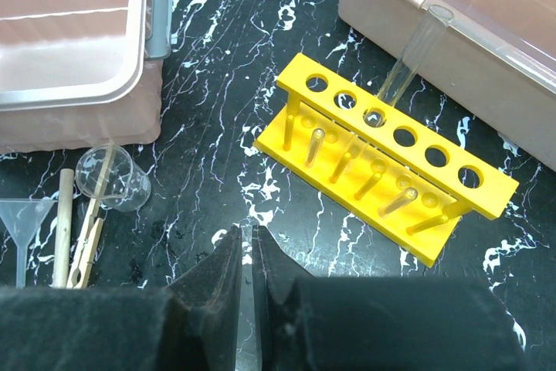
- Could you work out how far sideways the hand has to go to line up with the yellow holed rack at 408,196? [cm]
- Looks like 14.7 centimetres right.
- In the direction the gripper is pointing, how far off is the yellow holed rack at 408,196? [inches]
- 3.9 inches or so.
